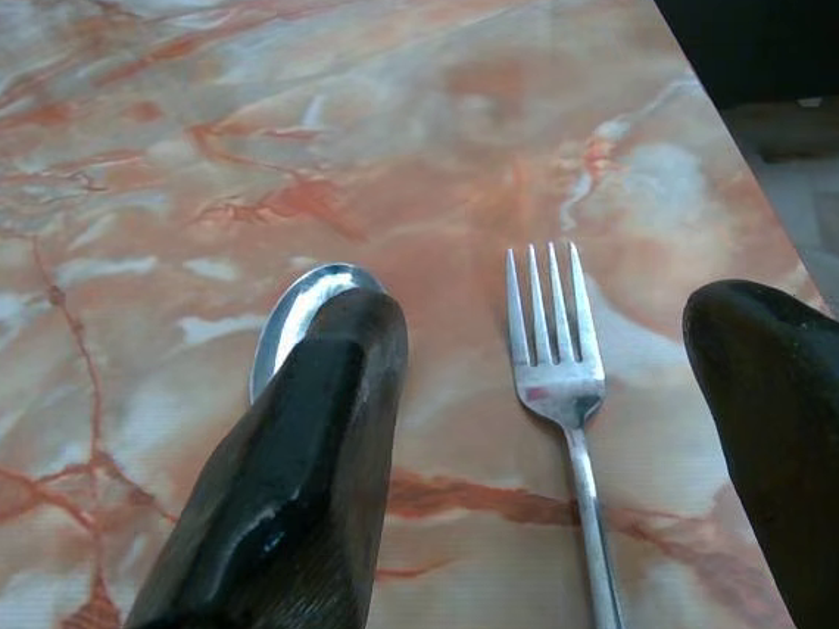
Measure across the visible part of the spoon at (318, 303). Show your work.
True size ≈ 3.8 cm
Opposite edges: (254, 358), (360, 268)
Apparent size = √((360 − 254)² + (358 − 268)²) = 139 px
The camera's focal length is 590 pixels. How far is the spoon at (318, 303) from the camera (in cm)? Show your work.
Distance = focal length × true size ÷ apparent size = 590 × 3.8 ÷ 139 = 16.1 cm
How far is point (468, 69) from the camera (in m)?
0.289
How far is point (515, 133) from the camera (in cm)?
24.6
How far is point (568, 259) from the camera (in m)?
0.192
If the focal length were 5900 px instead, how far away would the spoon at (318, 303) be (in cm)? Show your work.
Distance = focal length × true size ÷ apparent size = 5900 × 3.8 ÷ 139 = 161.3 cm
